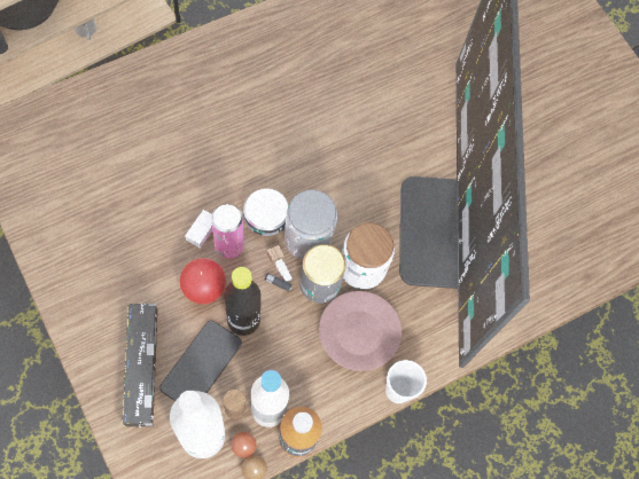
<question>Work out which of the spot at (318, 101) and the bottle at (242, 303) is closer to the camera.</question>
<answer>the bottle at (242, 303)</answer>
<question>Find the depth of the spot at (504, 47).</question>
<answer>1.24 m</answer>
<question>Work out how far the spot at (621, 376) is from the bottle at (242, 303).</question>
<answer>1.40 m</answer>
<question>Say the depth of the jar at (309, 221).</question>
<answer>1.45 m</answer>
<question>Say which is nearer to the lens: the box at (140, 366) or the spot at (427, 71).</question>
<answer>the box at (140, 366)</answer>
